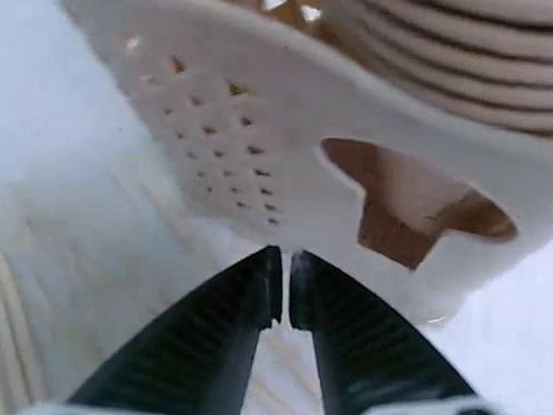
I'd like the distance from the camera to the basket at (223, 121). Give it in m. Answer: 0.145 metres.
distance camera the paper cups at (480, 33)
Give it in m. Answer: 0.070 metres.
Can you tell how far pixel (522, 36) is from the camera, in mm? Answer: 68 millimetres.
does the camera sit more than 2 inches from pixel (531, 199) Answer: Yes.
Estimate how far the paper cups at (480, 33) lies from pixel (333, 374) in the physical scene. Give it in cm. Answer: 6.2 centimetres.
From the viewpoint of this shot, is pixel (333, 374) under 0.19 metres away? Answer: Yes.
